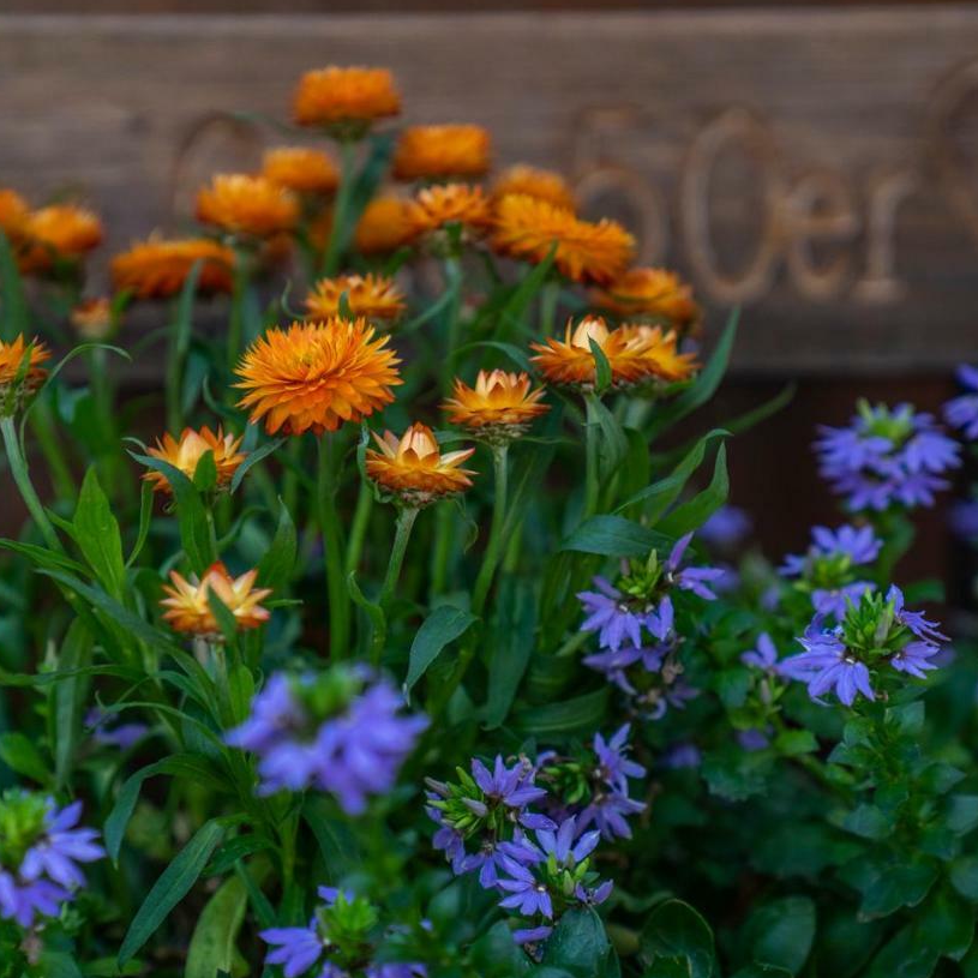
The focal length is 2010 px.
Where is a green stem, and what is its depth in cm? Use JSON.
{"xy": [333, 547], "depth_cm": 59.3}
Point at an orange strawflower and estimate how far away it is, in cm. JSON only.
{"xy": [317, 377], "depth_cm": 53.3}
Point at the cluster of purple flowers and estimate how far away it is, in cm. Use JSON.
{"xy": [329, 735], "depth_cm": 43.1}
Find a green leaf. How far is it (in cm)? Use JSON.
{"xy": [171, 887], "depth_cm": 55.0}
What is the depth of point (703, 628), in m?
0.608
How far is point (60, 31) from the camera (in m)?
0.842
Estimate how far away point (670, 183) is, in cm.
86.7
